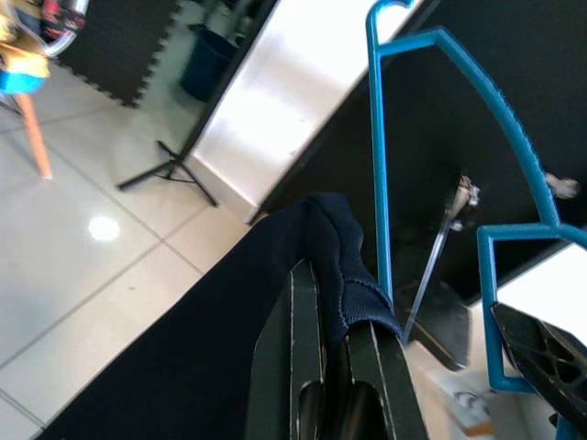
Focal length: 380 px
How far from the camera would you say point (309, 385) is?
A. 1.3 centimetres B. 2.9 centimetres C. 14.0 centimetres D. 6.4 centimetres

D.

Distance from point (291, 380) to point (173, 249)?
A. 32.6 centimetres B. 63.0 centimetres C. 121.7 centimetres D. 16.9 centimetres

C.

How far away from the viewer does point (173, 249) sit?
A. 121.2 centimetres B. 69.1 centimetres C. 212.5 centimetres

A.

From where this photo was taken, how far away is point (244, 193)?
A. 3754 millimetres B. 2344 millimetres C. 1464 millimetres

C.

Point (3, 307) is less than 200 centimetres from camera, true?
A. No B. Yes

B.

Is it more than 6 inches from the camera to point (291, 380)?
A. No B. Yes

A.

